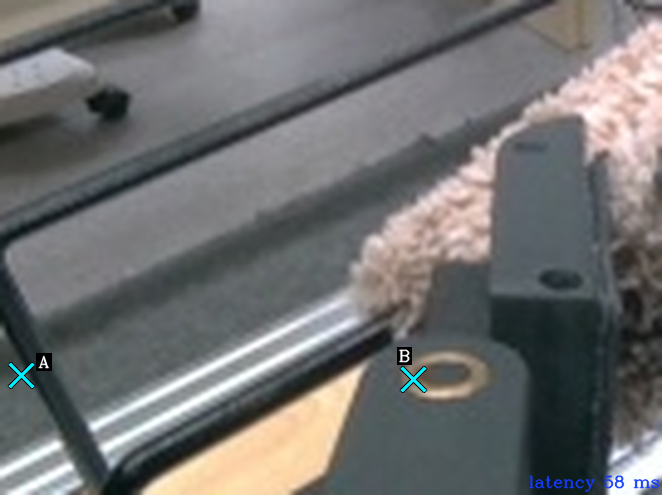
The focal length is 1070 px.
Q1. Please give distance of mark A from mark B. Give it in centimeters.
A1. About 141 cm

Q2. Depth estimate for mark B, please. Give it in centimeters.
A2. About 7 cm

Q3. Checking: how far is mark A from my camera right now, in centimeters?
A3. About 142 cm

